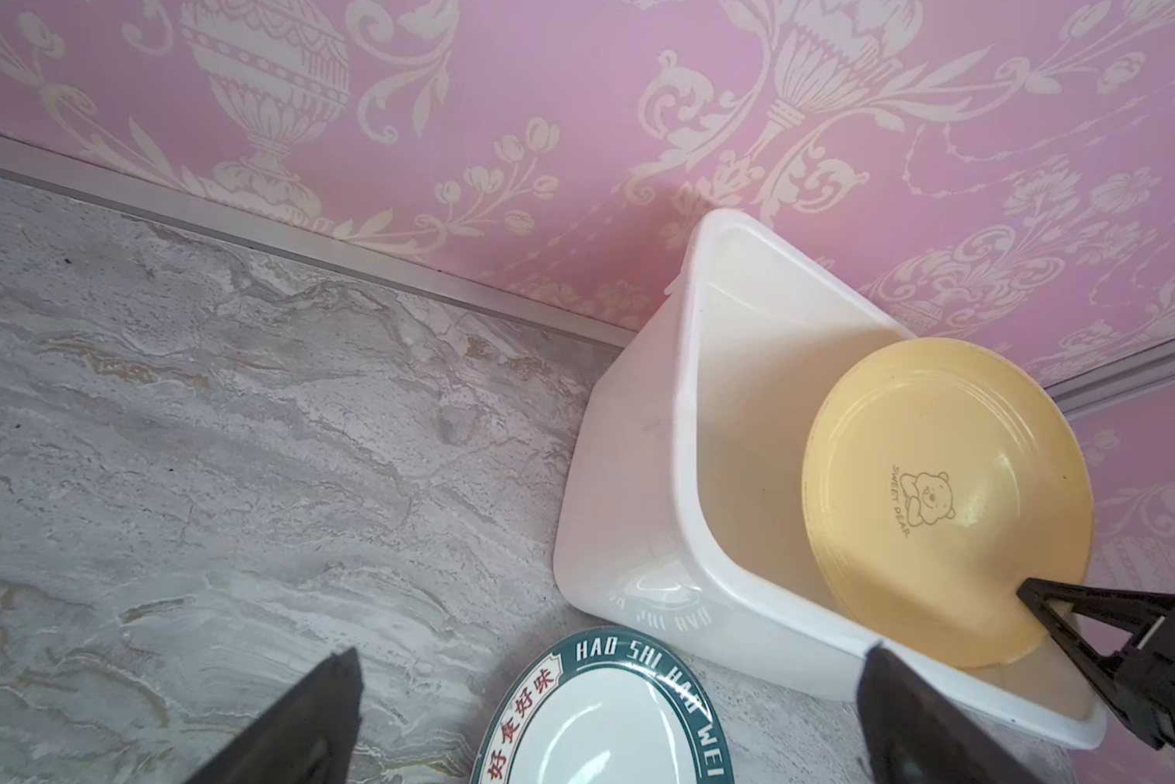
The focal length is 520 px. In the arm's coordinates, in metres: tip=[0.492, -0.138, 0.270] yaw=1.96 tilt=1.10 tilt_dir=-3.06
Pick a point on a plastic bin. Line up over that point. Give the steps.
Plastic bin: pixel (680, 551)
Spot straight below the gripper: (365, 706)
Error right in the picture ≈ 0.088 m
Error up in the picture ≈ 0.050 m
Picture right, in the arm's axes = (cos(yaw), sin(yaw)) = (cos(1.96), sin(1.96)) = (-0.379, 0.925)
Picture up, in the arm's axes = (-sin(yaw), cos(yaw)) = (-0.925, -0.379)
Move = error right · picture right + error up · picture up = 0.088 · (-0.379, 0.925) + 0.050 · (-0.925, -0.379) = (-0.080, 0.062) m
New position = tip + move = (0.492, -0.138) + (-0.080, 0.062) = (0.412, -0.076) m
Length of the move = √((-0.080)² + 0.062²) = 0.101 m
Lined up before the move (within 0.02 m)? 0.101 ≥ 0.02, so no
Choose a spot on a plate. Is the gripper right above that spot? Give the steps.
Plate: pixel (602, 762)
Spot straight below the gripper: (365, 706)
Error right in the picture ≈ 0.145 m
Error up in the picture ≈ -0.028 m
Picture right, in the arm's axes = (cos(yaw), sin(yaw)) = (cos(1.96), sin(1.96)) = (-0.379, 0.925)
Picture up, in the arm's axes = (-sin(yaw), cos(yaw)) = (-0.925, -0.379)
Move = error right · picture right + error up · picture up = 0.145 · (-0.379, 0.925) + (-0.028) · (-0.925, -0.379) = (-0.029, 0.145) m
New position = tip + move = (0.492, -0.138) + (-0.029, 0.145) = (0.463, 0.007) m
Length of the move = √((-0.029)² + 0.145²) = 0.148 m
Lined up (within 0.02 m)? 0.148 ≥ 0.02, so no
